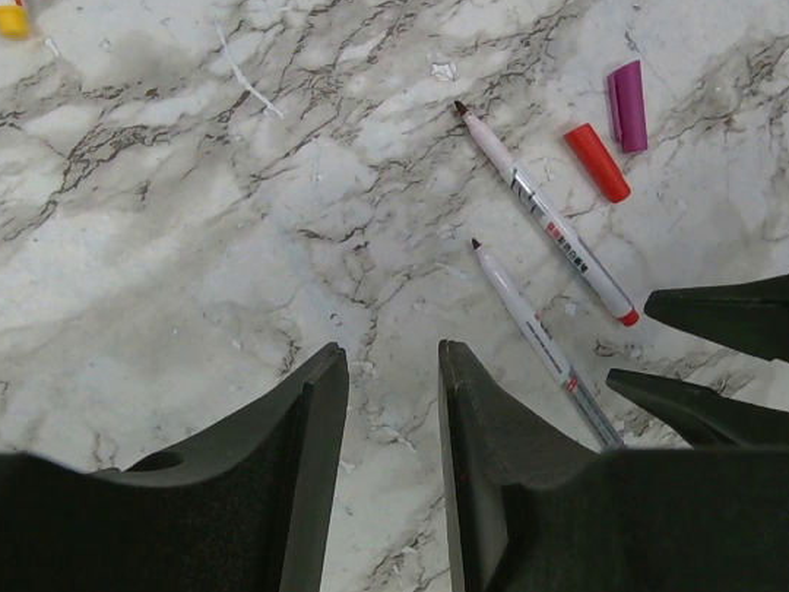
Leave the rightmost of the two items and take the other. Which one gets taken, the magenta cap seen at (626, 88) or the yellow cap seen at (9, 18)?

The yellow cap

If I tell a helper to swap the yellow cap seen at (9, 18) with the red cap seen at (583, 139), in which direction would they carry the yellow cap seen at (9, 18) across the image, right or left?

Right

To find the red cap seen at (583, 139) in a copy of this photo flipped top-to-bottom, should you look on the right or left?

Right

